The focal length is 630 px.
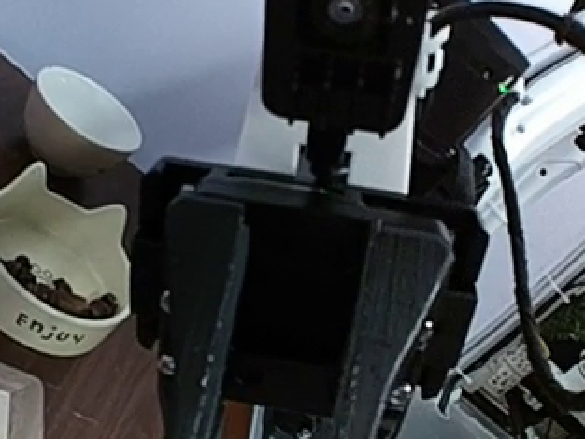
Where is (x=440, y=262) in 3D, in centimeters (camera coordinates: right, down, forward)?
(3.6, 1.0, 14.9)

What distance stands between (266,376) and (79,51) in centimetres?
61.5

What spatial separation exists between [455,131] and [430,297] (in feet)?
0.36

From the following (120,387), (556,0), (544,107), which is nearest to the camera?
(544,107)

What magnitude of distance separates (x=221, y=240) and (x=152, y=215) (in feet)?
0.13

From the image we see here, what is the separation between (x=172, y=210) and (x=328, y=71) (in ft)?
0.17

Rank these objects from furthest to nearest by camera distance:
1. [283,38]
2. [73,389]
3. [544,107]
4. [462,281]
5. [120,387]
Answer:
[120,387] → [73,389] → [544,107] → [462,281] → [283,38]

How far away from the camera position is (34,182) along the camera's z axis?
1.412 ft

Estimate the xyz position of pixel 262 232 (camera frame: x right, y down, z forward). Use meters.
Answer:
(-0.008, 0.003, 0.163)

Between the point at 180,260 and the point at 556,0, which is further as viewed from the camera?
the point at 556,0

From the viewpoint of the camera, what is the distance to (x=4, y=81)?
599 mm

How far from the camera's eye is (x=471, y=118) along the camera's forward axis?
23.2 centimetres

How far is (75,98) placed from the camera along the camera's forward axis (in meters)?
0.57

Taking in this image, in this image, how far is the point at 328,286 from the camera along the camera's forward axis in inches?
6.63

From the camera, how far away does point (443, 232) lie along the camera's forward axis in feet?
0.54

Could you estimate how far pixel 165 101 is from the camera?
2.331 feet

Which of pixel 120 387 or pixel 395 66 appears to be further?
pixel 120 387

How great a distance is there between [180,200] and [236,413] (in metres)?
0.37

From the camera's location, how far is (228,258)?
14.4 centimetres

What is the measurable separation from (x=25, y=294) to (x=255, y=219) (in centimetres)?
25.3

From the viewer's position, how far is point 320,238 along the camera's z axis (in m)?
0.16

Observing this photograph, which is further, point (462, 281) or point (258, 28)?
point (258, 28)

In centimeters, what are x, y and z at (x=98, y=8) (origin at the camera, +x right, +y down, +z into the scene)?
(-22.1, -24.4, 67.1)
